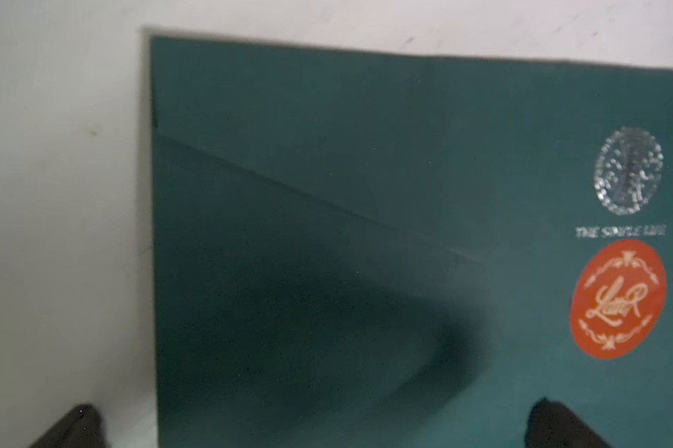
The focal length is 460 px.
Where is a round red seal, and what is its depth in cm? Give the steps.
Pixel: (619, 295)
Endpoints: (597, 358), (640, 241)
Span in pixels = √((640 − 597)² + (358 − 241)²) = 125 px
Real span ≈ 3.1 cm
Distance = focal length × real span / span in pixels = 460 × 3.1 / 125 = 11.4 cm
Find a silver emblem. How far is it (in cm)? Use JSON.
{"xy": [629, 166], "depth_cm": 11.5}
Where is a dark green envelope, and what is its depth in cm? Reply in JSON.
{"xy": [376, 200], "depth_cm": 10.1}
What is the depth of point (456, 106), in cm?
10.2
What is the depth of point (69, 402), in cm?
9.3
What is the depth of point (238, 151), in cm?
9.2
